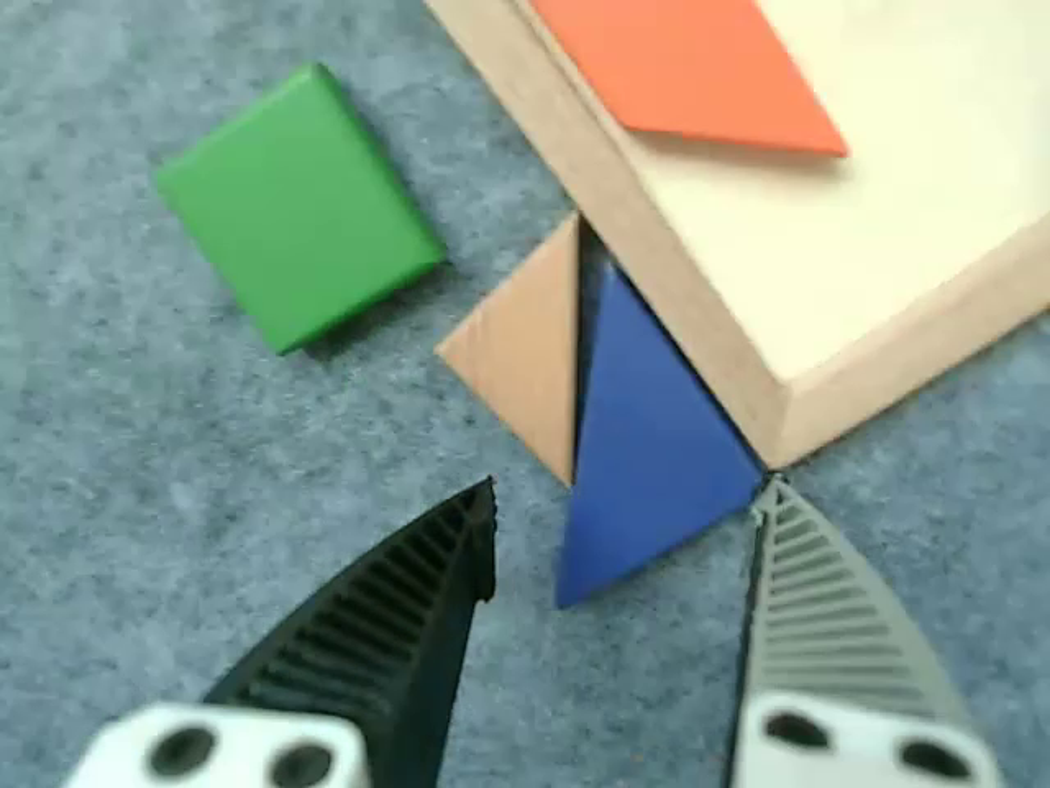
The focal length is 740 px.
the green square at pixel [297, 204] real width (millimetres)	35
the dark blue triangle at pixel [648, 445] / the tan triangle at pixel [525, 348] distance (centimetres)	3
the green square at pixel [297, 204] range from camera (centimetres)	12
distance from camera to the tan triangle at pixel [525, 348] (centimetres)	13
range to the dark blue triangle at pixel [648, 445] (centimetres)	13
